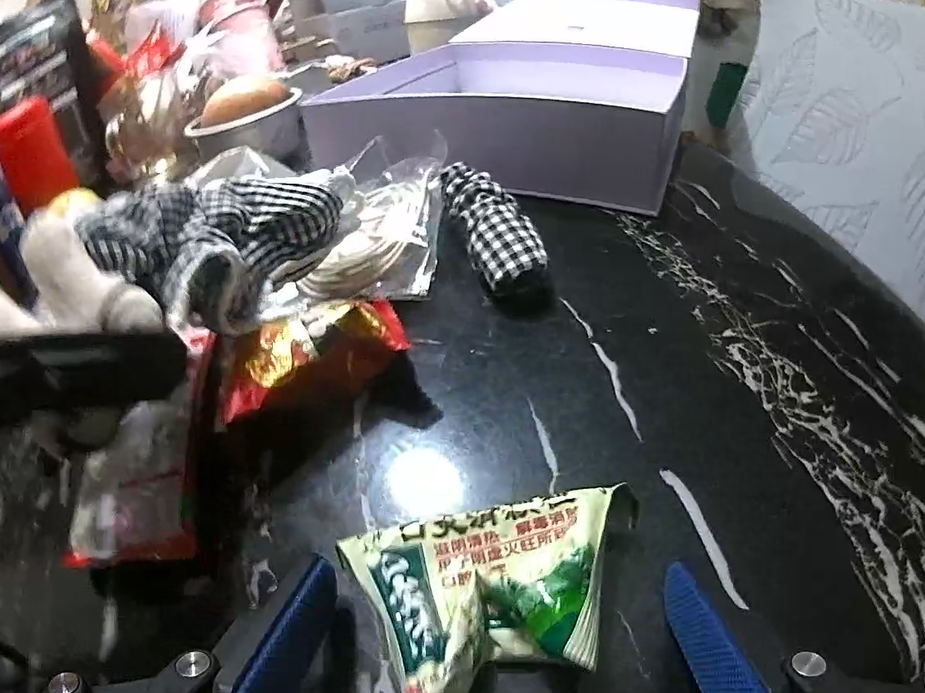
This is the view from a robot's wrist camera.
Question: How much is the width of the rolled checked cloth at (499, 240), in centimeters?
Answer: approx. 2.9 centimeters

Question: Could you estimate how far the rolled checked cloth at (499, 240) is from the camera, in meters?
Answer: approx. 0.188 meters

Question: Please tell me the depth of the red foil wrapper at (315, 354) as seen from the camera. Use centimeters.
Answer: approx. 14.3 centimeters

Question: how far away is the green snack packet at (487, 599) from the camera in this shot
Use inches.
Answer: approx. 4.2 inches

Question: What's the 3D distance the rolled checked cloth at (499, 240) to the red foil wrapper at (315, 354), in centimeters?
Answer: approx. 8.7 centimeters

